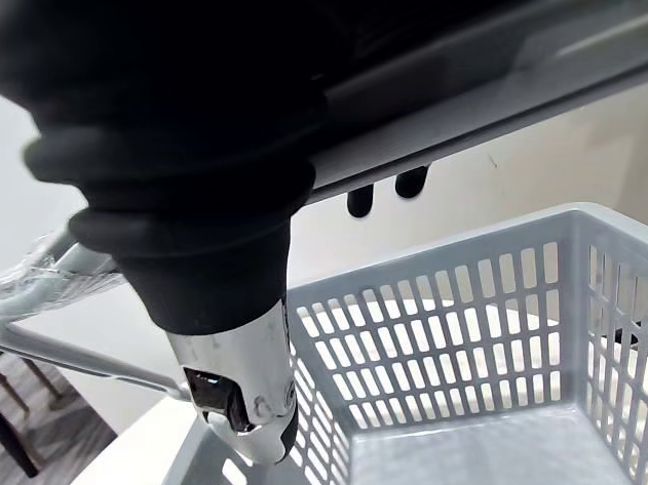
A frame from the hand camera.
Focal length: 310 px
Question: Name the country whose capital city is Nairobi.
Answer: Kenya

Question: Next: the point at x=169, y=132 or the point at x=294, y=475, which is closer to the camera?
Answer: The point at x=169, y=132 is in front.

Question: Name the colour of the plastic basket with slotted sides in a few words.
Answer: Light grey

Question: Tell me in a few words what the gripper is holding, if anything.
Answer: Nothing that can be seen

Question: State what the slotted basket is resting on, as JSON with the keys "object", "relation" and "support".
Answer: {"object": "basket", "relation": "on", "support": "white surface"}

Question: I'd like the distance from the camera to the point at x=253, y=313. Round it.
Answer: Around 7 cm.

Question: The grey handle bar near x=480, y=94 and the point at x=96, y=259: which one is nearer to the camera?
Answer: The grey handle bar near x=480, y=94 is nearer the lens.

